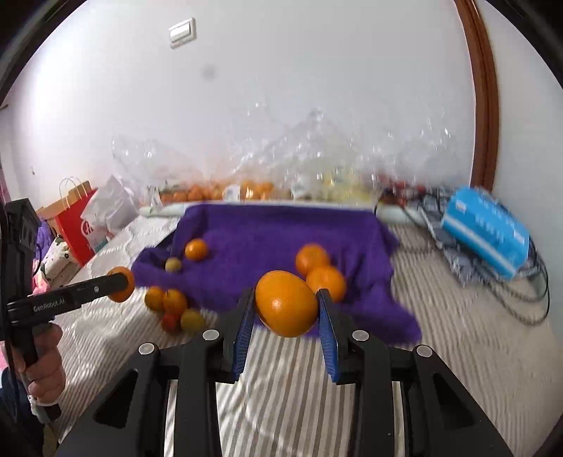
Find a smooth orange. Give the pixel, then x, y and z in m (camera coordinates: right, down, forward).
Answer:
[287,303], at (0.001, 0.031, 0.101)

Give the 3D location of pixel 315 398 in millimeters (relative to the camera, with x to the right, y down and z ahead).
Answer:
(25, 134, 145)

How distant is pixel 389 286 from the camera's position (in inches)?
8.10

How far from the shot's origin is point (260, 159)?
47.4 cm

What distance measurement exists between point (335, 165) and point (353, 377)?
0.404 metres

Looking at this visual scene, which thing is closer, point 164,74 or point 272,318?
point 272,318

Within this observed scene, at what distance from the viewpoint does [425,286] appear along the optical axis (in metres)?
0.229

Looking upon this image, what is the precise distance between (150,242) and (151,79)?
502 millimetres

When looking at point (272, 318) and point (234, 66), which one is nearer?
point (272, 318)

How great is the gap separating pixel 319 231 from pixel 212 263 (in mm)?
175

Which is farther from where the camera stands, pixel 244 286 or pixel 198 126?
pixel 198 126

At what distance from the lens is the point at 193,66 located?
401 mm

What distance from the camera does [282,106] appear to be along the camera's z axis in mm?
441

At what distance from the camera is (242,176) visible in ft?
1.642

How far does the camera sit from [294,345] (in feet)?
0.639

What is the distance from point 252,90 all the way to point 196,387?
0.557 meters

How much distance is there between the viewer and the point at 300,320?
10.0 cm

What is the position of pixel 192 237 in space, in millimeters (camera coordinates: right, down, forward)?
(-166, -3, 359)

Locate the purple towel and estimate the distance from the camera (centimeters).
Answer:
(267, 235), 35.5 centimeters
